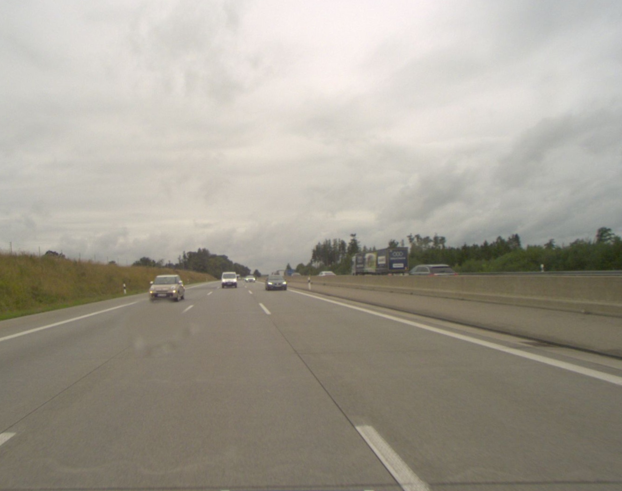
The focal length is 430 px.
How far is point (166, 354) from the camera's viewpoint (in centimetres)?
846

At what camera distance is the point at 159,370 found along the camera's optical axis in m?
6.98

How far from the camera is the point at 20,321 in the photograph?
14846 mm

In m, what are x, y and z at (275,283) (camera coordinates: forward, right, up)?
(42.02, -3.88, -3.77)

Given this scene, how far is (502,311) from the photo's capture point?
14.1 metres

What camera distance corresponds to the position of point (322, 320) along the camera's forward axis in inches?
569

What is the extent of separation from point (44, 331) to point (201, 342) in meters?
6.10

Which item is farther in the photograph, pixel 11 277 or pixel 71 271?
pixel 71 271

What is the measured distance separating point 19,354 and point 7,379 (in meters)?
2.52

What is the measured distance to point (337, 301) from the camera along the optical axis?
22911mm

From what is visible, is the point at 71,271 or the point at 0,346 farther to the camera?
the point at 71,271

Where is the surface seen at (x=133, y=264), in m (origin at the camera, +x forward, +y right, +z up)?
(66.55, -29.94, -3.07)

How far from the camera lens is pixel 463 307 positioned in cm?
1590

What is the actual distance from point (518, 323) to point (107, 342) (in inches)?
412

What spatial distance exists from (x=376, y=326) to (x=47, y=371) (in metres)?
8.83

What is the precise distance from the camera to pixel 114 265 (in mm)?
53787

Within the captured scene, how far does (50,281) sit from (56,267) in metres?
5.11

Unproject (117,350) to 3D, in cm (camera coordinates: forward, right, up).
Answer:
(884, -443, -237)

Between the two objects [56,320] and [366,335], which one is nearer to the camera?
[366,335]

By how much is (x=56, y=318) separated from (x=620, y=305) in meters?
17.8

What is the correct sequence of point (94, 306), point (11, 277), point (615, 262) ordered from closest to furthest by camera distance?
1. point (94, 306)
2. point (11, 277)
3. point (615, 262)

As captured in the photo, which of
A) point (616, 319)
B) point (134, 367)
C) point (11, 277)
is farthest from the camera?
point (11, 277)

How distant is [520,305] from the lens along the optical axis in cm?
1387
